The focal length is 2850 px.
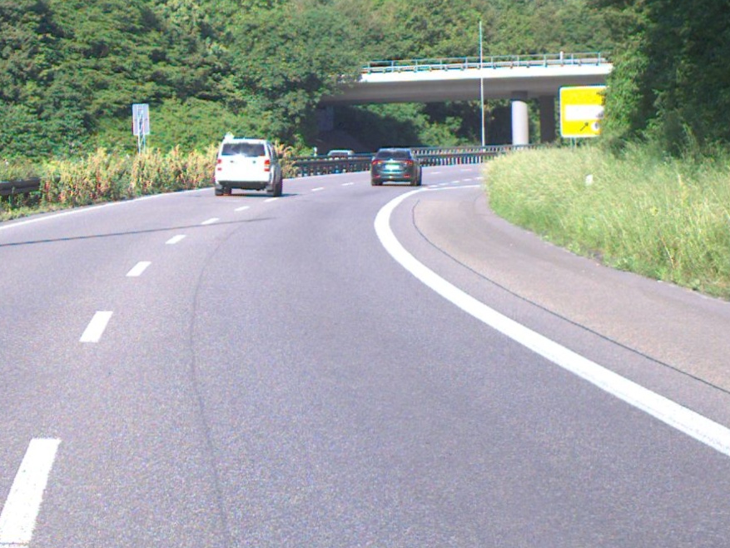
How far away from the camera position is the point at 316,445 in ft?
49.8

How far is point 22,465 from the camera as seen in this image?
1383 centimetres

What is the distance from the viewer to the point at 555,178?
5900 centimetres

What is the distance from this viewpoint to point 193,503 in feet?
40.9

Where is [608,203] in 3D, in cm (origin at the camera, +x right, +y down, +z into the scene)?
(394, -113, 4659)

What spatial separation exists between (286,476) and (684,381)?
6624 mm

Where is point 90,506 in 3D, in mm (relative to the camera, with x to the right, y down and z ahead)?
(-1191, 1002, 12342)

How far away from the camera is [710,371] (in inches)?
822

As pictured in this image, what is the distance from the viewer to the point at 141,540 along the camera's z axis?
37.2 feet

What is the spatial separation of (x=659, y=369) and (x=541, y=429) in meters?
4.73

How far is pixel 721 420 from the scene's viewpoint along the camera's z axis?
17.0m

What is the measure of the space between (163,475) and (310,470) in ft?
2.51

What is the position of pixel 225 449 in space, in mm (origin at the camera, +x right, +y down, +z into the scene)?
(-724, 905, 14851)

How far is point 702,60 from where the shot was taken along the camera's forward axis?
2524 inches

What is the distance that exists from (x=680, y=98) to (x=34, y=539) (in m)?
62.1

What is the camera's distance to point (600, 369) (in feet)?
68.1
